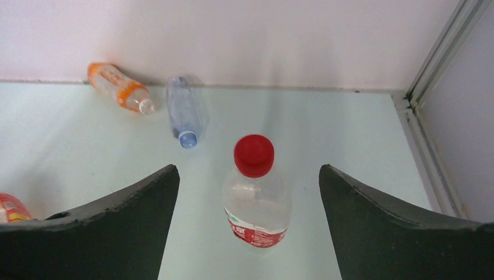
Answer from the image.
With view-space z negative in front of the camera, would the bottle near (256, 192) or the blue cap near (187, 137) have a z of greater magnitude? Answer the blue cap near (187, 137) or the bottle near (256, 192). the blue cap
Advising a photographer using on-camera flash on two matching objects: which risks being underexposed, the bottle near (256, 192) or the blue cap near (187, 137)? the blue cap
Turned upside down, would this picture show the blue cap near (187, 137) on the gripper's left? no
